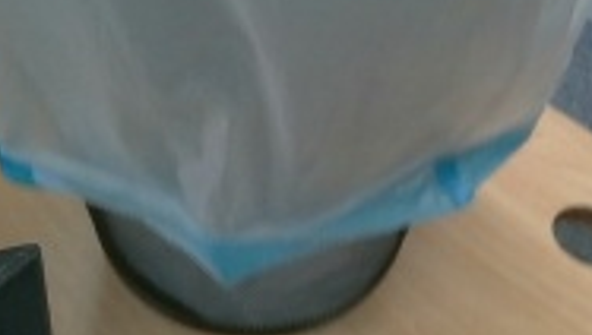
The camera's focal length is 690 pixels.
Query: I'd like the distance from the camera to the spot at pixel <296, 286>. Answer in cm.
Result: 35.0cm.
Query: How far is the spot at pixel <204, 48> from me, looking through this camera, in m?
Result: 0.196m.
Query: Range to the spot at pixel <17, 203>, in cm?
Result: 42.7cm.
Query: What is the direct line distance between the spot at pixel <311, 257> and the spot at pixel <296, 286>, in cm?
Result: 2.0cm.
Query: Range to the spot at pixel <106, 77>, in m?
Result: 0.215m.
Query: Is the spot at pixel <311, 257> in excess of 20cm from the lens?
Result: Yes.
